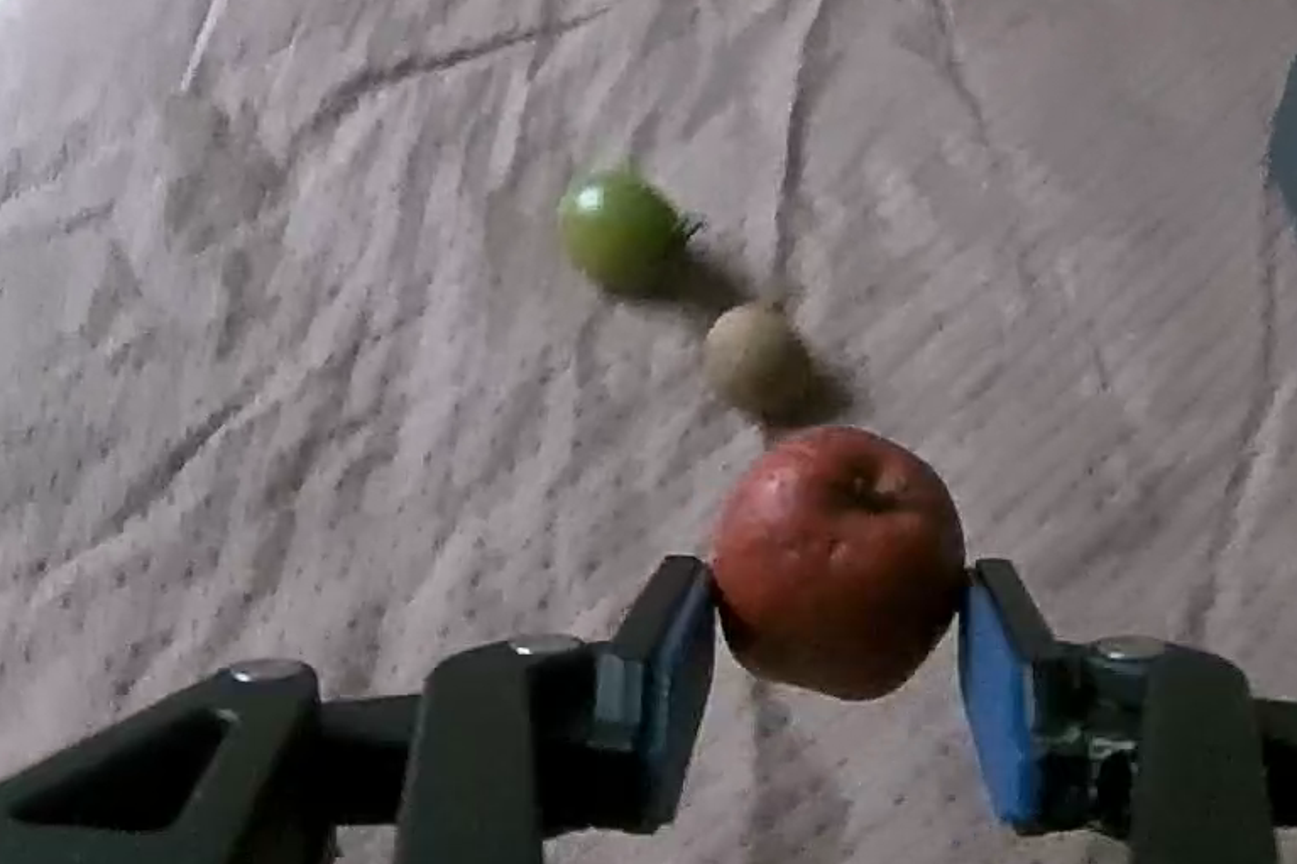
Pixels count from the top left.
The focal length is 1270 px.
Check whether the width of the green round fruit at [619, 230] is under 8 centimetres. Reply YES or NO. YES
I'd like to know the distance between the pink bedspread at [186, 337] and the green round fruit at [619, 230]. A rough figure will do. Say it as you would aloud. Twelve centimetres
